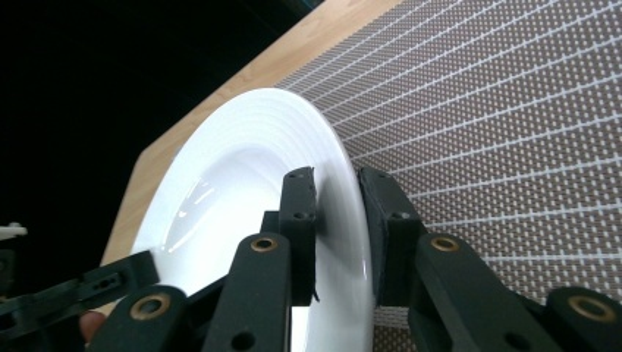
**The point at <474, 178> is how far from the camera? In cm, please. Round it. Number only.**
11

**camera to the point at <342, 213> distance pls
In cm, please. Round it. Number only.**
8

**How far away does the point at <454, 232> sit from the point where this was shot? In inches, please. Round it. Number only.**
4

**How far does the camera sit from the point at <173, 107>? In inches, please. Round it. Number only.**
49

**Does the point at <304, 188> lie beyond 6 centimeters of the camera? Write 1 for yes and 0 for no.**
1

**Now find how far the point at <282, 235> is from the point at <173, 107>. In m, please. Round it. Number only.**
1.31

